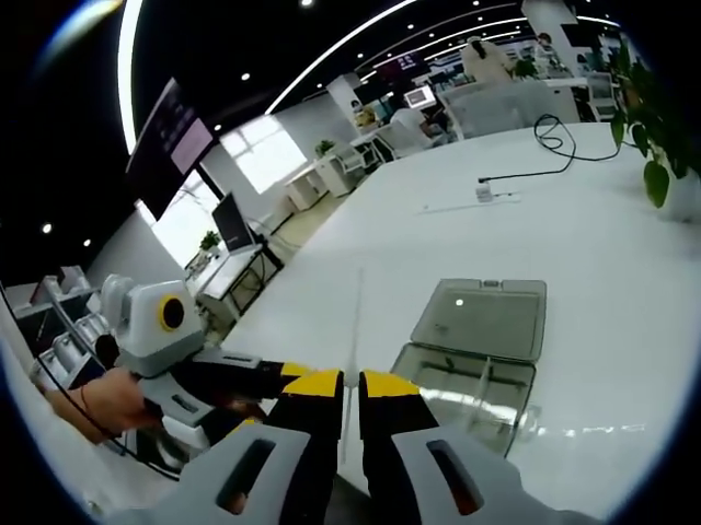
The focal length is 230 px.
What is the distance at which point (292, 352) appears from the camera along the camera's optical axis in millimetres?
448

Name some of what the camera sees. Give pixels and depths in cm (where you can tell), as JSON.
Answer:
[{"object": "clear divider", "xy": [351, 378]}, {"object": "open plastic box", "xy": [472, 350], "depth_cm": 22.5}]

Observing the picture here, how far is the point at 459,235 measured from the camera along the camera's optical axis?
0.432 metres

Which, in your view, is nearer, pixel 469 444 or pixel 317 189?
pixel 469 444

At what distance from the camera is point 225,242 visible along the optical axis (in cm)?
101.5

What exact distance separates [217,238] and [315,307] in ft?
10.378

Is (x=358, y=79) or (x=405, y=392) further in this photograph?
(x=358, y=79)

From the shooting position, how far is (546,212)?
0.323m

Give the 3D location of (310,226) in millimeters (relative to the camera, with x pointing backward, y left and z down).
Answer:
(-3814, 692, -675)

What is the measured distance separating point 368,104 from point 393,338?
13.358ft

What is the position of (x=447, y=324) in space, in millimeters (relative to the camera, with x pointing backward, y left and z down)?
(-278, -125, 75)

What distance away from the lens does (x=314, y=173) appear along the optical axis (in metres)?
4.741

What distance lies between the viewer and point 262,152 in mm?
4721

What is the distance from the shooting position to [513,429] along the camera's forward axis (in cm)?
14.8

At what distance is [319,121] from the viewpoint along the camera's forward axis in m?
5.450

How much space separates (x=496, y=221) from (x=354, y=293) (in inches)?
13.21

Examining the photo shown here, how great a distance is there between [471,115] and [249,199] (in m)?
4.649
